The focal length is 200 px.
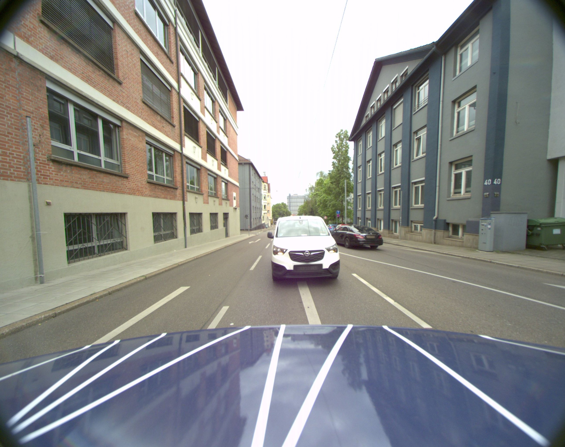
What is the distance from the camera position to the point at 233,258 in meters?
10.2

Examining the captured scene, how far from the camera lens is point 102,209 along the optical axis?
7.08m

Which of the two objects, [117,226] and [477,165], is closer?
[117,226]

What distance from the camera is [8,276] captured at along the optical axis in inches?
183

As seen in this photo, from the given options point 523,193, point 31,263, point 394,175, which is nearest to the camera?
point 31,263

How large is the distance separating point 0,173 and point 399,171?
21.8 meters

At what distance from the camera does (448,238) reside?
42.0 ft

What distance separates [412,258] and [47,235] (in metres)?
13.3

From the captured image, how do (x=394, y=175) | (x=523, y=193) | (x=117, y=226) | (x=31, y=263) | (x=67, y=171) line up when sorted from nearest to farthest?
(x=31, y=263), (x=67, y=171), (x=117, y=226), (x=523, y=193), (x=394, y=175)

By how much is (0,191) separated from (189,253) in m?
7.26

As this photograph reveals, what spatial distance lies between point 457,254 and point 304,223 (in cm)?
913

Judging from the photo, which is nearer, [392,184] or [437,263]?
[437,263]

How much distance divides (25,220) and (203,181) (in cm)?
1165

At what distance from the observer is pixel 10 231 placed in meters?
4.69

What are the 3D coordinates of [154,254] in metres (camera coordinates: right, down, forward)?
(-6.40, 1.44, 9.85)

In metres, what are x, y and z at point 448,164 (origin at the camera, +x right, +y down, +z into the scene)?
(10.46, -3.87, 12.62)

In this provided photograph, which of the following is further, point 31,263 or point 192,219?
point 192,219

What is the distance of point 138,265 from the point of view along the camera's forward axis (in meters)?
8.11

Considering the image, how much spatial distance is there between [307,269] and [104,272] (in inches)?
285

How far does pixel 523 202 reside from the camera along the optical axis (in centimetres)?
992

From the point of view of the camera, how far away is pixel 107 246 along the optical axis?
24.8 ft

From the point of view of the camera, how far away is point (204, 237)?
16108 millimetres

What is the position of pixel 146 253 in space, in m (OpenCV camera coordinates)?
(-6.40, 1.32, 9.24)
